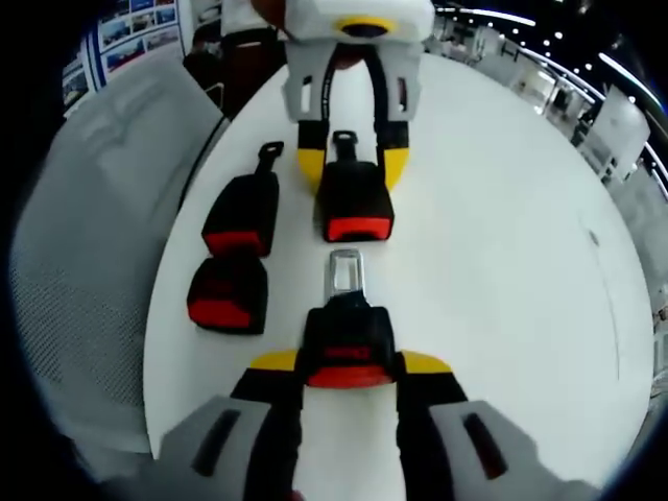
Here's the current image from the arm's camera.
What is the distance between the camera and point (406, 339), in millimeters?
133 mm

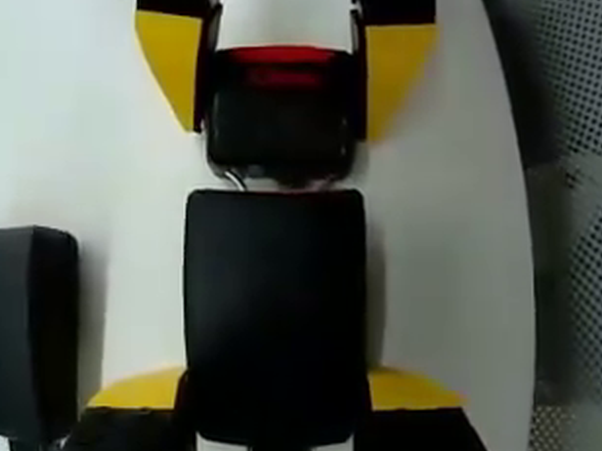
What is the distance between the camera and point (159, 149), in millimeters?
146 mm

